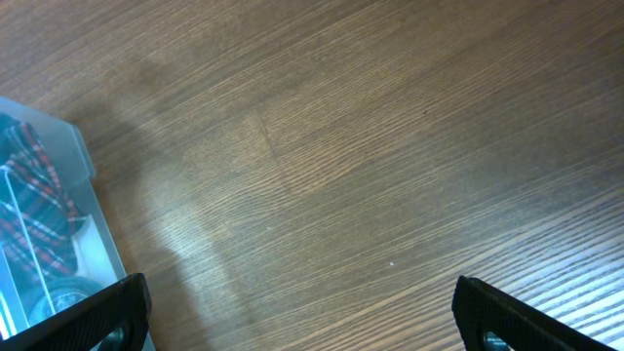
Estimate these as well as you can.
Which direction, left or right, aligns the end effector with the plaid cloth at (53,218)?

left

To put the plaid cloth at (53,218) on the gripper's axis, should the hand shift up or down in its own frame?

down

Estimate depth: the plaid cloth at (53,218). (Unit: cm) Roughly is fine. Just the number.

28

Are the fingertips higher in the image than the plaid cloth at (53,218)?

no

